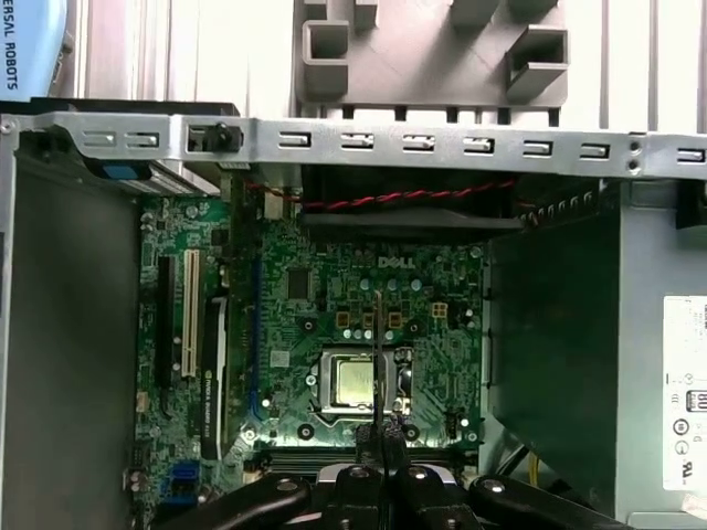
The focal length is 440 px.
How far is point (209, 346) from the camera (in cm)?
24.0
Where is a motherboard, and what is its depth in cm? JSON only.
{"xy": [259, 328], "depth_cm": 30.6}
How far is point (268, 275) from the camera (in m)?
0.311
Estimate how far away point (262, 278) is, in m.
0.310
